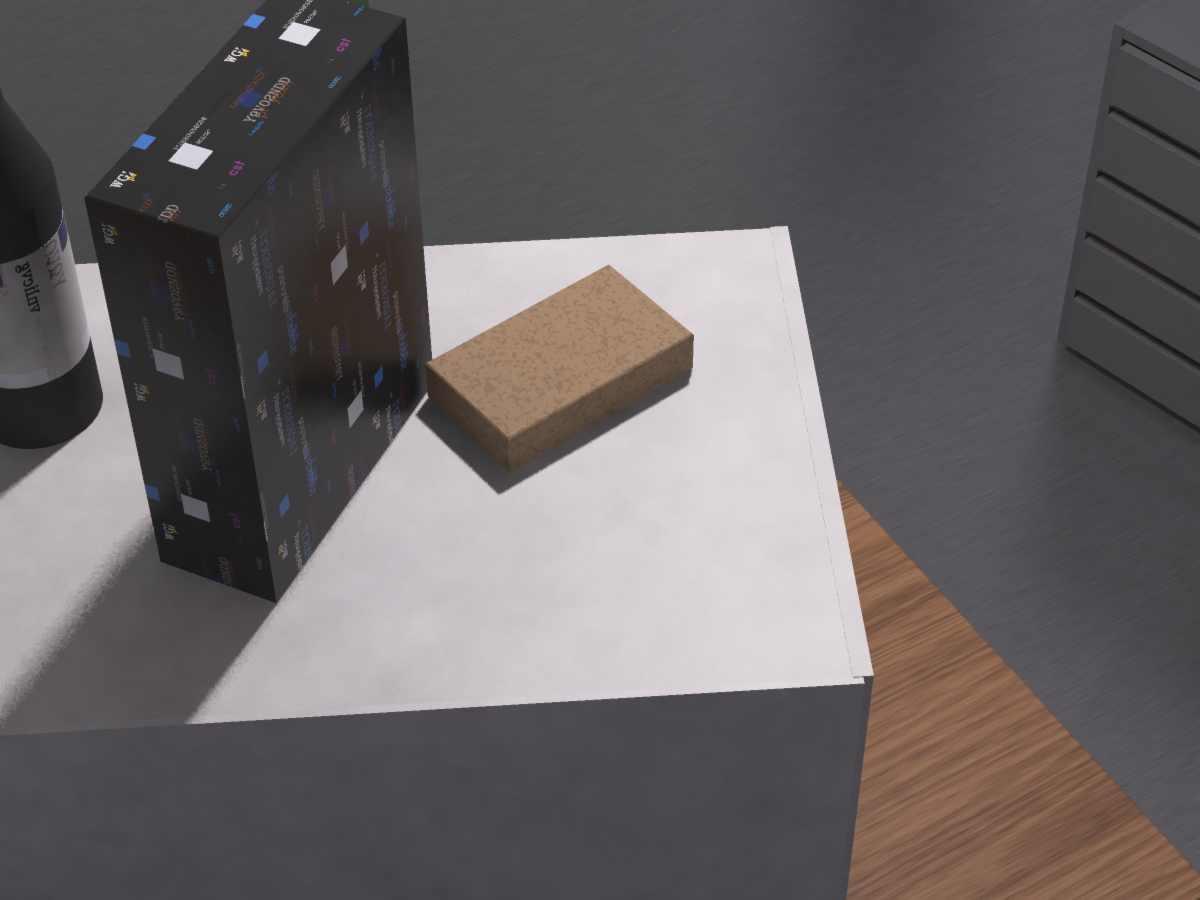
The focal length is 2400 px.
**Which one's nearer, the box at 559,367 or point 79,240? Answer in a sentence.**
It's the box at 559,367.

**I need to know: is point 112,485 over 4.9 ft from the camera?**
No

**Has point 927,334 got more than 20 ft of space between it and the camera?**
No

